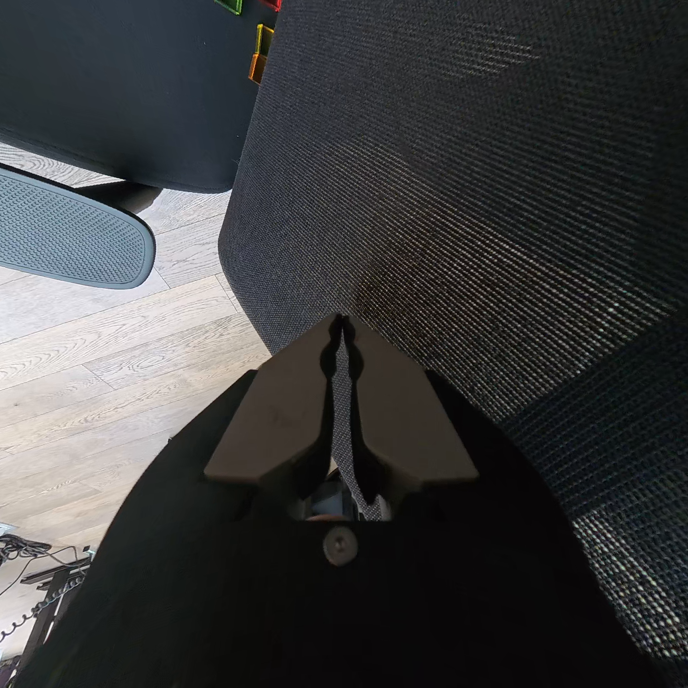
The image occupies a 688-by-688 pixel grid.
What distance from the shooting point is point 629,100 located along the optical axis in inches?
3.31

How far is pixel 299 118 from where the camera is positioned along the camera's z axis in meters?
0.183

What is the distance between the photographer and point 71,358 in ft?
3.399

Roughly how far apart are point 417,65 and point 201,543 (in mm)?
184

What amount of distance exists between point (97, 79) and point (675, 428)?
53.0 centimetres

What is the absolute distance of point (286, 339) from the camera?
189mm

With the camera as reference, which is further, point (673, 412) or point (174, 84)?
point (174, 84)

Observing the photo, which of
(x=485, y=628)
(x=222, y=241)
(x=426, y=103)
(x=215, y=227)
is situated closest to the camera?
(x=485, y=628)

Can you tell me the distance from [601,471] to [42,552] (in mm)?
2950

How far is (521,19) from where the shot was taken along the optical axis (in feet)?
0.331

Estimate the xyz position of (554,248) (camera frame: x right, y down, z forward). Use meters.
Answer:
(0.070, -0.032, 0.096)

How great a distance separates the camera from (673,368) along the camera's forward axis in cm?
7.7

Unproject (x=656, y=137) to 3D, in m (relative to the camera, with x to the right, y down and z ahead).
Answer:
(0.087, -0.058, 0.080)

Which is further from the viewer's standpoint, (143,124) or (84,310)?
(84,310)

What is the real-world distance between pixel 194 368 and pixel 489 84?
4.257 feet

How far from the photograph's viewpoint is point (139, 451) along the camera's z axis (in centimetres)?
146.4

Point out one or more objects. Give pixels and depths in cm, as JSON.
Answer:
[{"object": "grey dotted armrest", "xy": [70, 238], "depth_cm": 27.6}]

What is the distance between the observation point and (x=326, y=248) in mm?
167
